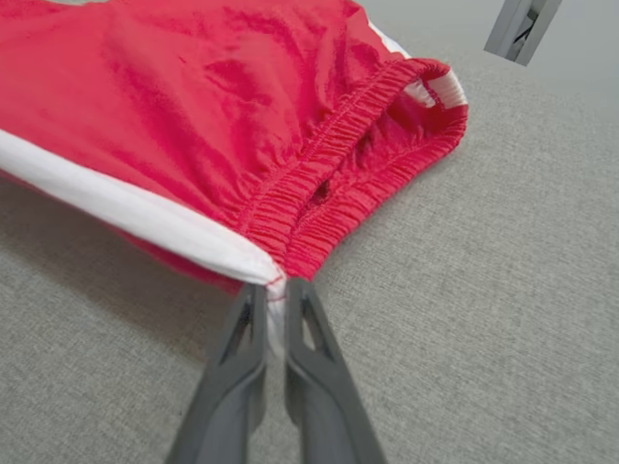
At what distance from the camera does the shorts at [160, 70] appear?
220mm
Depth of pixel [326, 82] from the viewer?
232mm
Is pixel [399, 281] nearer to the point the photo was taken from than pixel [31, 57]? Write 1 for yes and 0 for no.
1
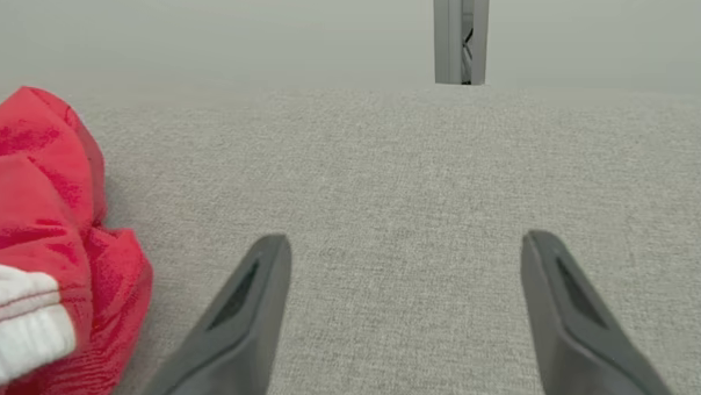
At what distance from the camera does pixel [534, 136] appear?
345mm
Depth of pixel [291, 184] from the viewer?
311mm
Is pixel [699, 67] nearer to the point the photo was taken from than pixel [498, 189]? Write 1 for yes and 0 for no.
0
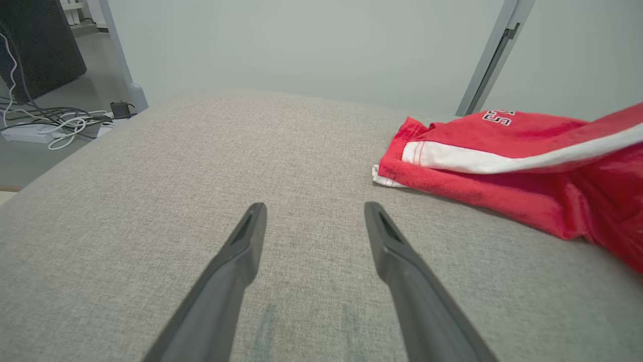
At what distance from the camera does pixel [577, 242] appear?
198mm
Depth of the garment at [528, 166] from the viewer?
200mm
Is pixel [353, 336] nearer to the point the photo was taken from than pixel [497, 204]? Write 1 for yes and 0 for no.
1
